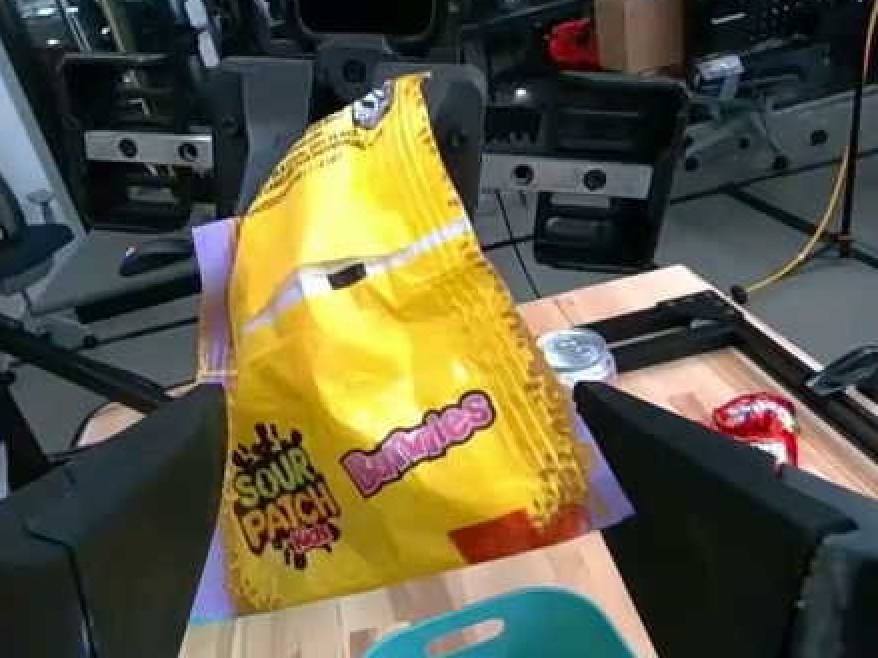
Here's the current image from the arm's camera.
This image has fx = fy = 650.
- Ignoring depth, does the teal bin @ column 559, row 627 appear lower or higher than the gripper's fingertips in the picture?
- lower
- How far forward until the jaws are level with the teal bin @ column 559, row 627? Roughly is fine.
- 0.18 meters
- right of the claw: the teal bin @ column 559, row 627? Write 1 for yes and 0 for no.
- 1
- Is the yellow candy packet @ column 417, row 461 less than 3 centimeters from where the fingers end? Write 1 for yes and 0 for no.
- 1
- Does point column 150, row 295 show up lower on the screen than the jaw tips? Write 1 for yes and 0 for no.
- 0
